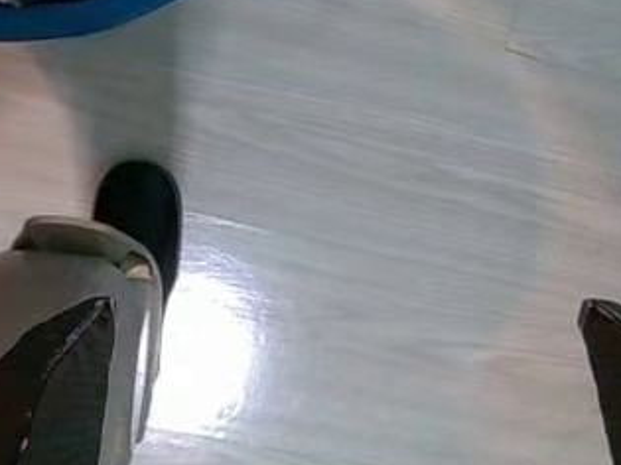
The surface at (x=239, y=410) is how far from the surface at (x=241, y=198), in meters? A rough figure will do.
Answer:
0.17
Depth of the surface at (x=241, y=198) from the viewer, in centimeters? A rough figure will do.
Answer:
61
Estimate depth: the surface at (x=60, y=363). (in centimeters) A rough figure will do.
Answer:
9
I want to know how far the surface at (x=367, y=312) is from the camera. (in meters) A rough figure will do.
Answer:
0.64
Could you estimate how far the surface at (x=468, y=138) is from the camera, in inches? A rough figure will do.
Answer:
25
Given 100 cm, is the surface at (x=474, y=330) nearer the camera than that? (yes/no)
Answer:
Yes
